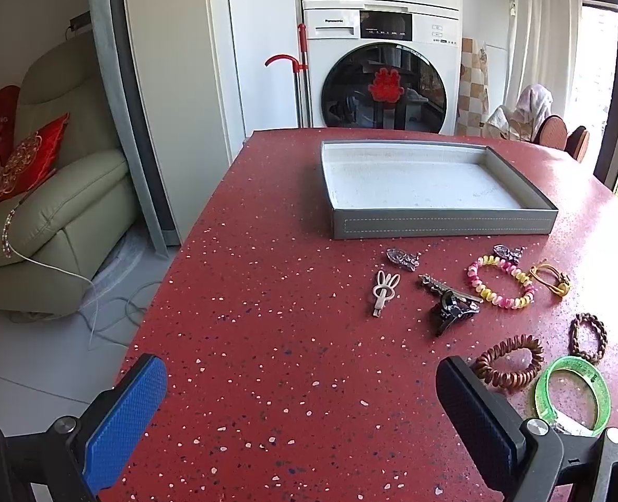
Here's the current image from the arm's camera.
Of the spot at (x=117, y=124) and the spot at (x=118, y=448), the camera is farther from the spot at (x=117, y=124).
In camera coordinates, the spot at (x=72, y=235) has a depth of 73.5 cm.
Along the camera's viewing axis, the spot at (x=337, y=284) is 28.7 cm out.
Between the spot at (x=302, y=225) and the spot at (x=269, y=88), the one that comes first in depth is the spot at (x=302, y=225).
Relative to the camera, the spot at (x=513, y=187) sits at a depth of 40.7 cm.
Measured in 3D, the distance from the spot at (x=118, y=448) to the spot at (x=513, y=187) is 52.0 cm.
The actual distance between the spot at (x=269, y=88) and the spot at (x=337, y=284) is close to 107.9 cm.
